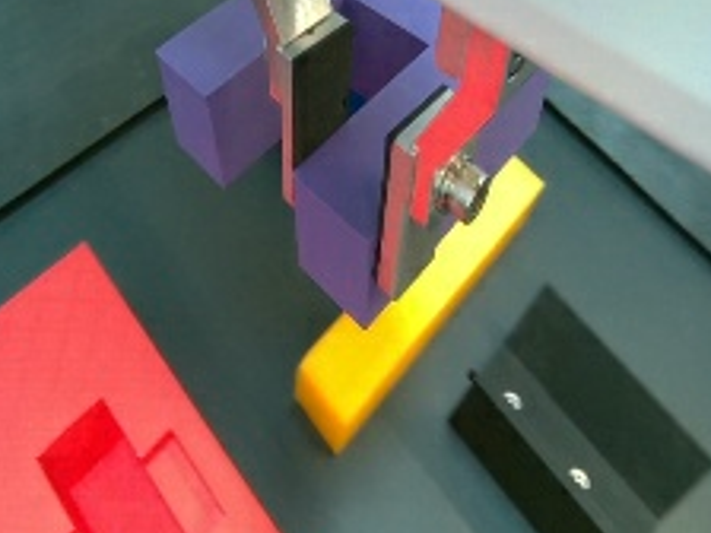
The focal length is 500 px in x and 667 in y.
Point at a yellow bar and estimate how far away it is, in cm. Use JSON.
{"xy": [350, 369], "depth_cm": 27.4}
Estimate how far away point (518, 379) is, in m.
0.319
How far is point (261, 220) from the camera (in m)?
0.351
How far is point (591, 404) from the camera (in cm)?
30.4
